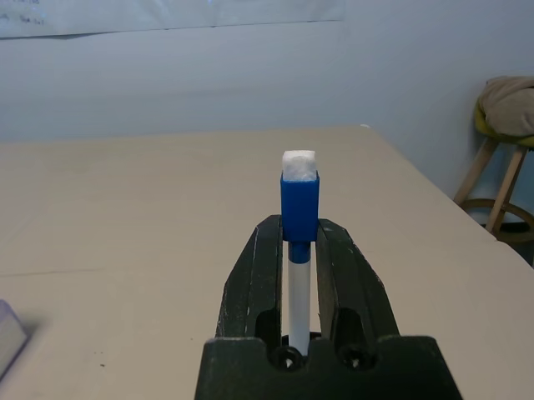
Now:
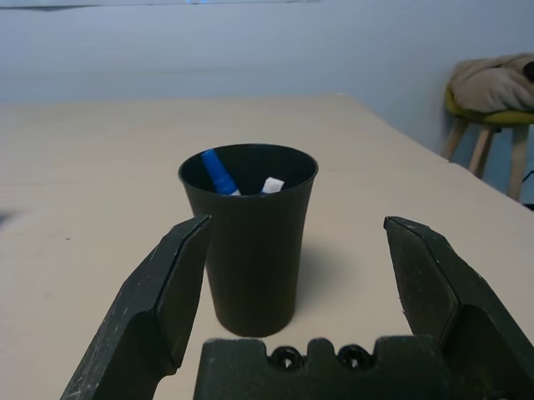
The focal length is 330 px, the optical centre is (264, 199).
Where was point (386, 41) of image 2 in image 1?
[412, 59]
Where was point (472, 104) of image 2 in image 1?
[506, 128]
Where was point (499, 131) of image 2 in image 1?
[530, 149]
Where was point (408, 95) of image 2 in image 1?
[434, 113]
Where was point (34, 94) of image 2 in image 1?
[53, 120]
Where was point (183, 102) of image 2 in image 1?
[203, 139]
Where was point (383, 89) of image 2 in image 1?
[408, 108]
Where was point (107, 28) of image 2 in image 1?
[124, 54]
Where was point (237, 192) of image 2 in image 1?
hidden
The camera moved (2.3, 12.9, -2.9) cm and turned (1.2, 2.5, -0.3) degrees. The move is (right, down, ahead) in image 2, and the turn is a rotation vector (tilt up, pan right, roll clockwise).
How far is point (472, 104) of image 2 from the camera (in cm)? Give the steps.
Match in image 1: (506, 128)
Lens distortion: small
With the camera's turn undone = (506, 128) rotated by (-1.2, -2.5, 0.3) degrees = (484, 138)
Parallax in y = 138 - 104 = 34 px
Pixels from centre = 138 - 199 = -61 px
Depth = (focal length * move down - pixels from centre * move ahead) / parallax = (330 * 12.9 - (-61) * (-2.9)) / 34 = (4257 - 176.9) / 34 = 4080.1 / 34 = 120.0 cm
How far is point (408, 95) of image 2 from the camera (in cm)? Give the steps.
Match in image 1: (434, 113)
Lens distortion: small
With the camera's turn undone = (434, 113) rotated by (-1.2, -2.5, 0.3) degrees = (416, 123)
Parallax in y = 123 - 95 = 28 px
Pixels from centre = 123 - 199 = -76 px
Depth = (focal length * move down - pixels from centre * move ahead) / parallax = (330 * 12.9 - (-76) * (-2.9)) / 28 = (4257 - 220.4) / 28 = 4036.6 / 28 = 144.2 cm
